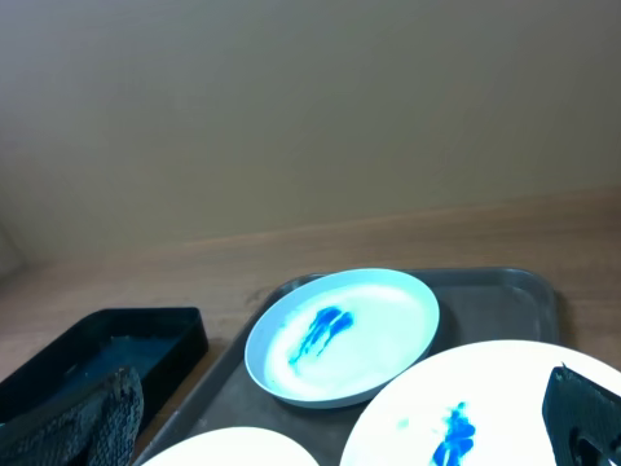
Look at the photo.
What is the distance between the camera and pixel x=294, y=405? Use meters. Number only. 0.346
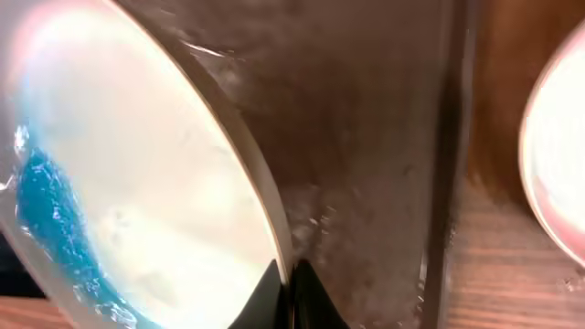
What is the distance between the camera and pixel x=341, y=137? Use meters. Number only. 0.212
